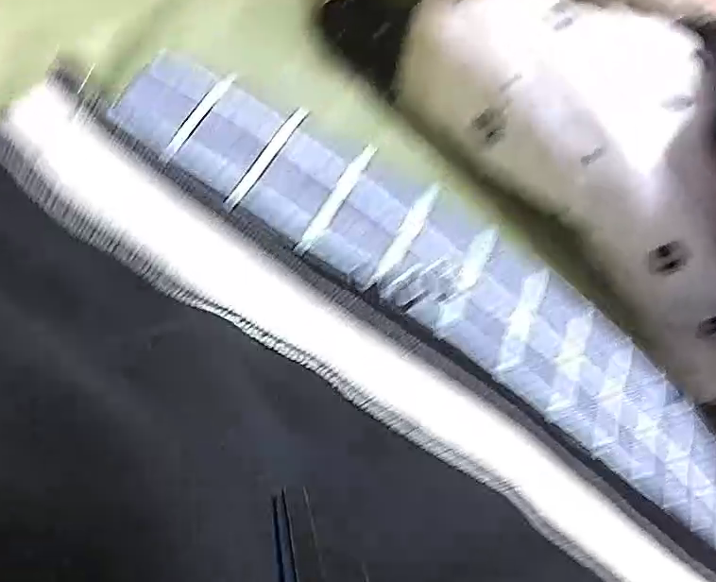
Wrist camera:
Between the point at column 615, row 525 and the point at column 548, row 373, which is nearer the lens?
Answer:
The point at column 615, row 525 is closer.
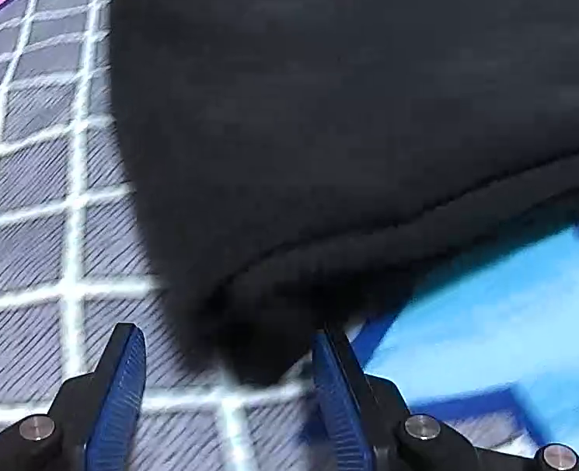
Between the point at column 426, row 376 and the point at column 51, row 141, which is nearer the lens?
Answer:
The point at column 426, row 376 is closer.
